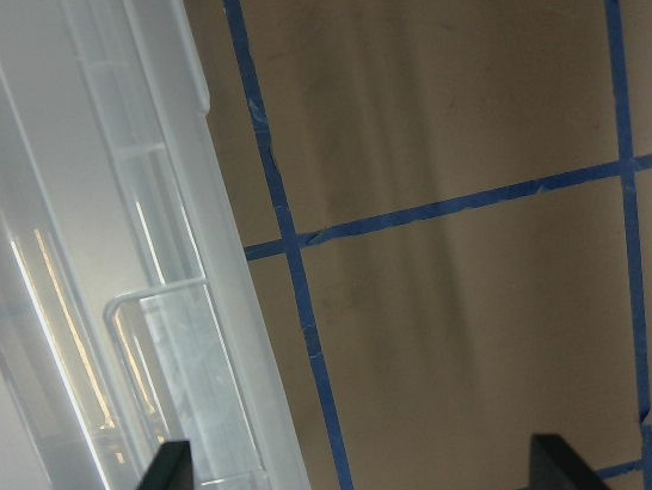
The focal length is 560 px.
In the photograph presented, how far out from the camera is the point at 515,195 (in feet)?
1.263

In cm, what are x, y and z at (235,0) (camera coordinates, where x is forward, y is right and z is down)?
(34.1, -5.5, -15.0)

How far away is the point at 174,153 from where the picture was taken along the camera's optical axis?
0.579 feet

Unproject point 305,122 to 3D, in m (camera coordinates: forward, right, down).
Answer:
(0.361, -0.014, -0.079)

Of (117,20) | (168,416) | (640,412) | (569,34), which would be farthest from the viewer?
(640,412)

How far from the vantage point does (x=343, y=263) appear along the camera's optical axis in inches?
15.13

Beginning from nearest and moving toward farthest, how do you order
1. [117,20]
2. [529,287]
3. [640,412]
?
[117,20] < [529,287] < [640,412]

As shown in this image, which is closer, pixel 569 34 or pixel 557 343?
pixel 569 34

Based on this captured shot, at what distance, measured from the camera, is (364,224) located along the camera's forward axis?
380 millimetres

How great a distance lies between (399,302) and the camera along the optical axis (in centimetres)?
39.5

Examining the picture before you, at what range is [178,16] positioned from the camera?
0.550 ft

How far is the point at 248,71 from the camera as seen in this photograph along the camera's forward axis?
0.351 metres

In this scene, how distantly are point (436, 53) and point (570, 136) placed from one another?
0.356ft

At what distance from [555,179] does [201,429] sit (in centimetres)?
28.9

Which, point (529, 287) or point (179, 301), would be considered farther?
point (529, 287)

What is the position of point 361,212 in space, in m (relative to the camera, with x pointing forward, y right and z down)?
(0.378, 0.024, -0.022)

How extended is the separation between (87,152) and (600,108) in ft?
1.057

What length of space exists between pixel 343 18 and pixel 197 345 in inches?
9.16

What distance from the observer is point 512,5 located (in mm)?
357

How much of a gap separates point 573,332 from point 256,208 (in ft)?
0.819

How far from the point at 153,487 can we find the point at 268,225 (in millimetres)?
265

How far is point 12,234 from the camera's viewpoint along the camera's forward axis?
0.882 feet
